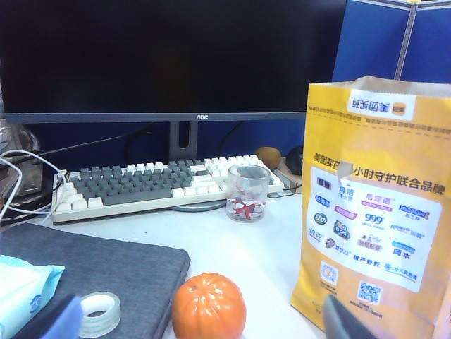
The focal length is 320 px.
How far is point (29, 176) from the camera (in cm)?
55.1
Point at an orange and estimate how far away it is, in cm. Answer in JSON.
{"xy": [208, 308], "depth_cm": 30.5}
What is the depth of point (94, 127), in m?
0.666
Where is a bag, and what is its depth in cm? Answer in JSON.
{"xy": [378, 211], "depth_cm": 27.2}
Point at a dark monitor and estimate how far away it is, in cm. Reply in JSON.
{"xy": [163, 61], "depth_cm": 53.7}
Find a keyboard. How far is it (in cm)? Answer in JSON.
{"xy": [155, 186], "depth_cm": 60.7}
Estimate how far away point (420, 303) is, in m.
0.269
